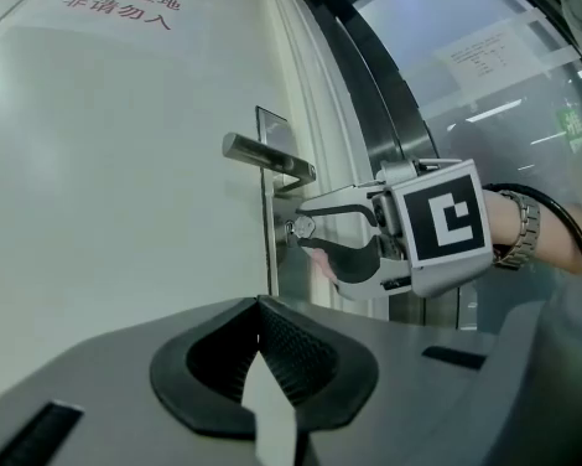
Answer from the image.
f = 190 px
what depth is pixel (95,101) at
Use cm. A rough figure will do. 10
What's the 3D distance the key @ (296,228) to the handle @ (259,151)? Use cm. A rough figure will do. 12
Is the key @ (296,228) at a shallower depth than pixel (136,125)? Nope.
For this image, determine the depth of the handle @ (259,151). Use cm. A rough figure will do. 16
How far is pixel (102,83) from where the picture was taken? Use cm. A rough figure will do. 10
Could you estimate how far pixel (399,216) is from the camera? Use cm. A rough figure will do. 13
